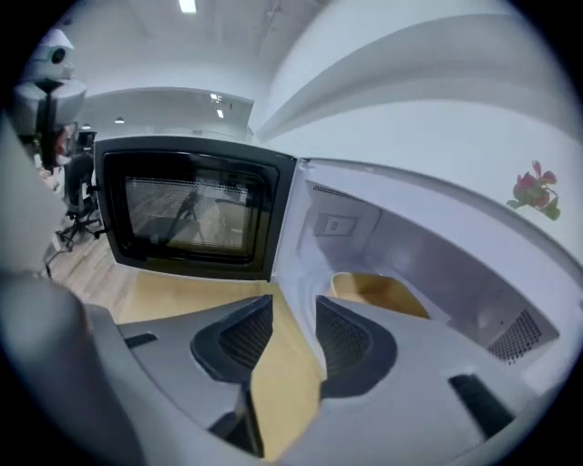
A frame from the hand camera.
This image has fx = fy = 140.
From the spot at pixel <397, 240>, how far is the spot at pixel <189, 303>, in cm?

49.8 centimetres.

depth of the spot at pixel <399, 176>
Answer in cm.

7.8 centimetres.

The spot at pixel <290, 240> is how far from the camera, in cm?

23.9 centimetres.

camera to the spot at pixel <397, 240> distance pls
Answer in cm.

32.3 centimetres.

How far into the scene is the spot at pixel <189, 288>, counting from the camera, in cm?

21.7 centimetres.

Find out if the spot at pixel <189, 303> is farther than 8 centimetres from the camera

Yes.

